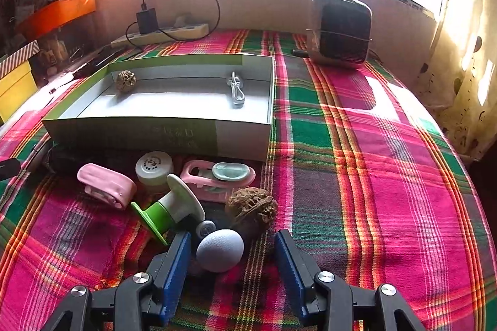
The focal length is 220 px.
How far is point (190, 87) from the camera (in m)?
0.247
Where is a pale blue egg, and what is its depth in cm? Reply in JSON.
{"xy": [220, 250], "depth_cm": 10.4}
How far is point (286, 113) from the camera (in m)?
0.212
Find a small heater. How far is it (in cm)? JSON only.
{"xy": [339, 29], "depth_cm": 25.4}
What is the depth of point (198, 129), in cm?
15.3
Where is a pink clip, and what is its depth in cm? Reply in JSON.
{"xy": [106, 184], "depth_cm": 13.1}
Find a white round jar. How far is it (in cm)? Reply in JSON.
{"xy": [154, 166], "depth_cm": 14.3}
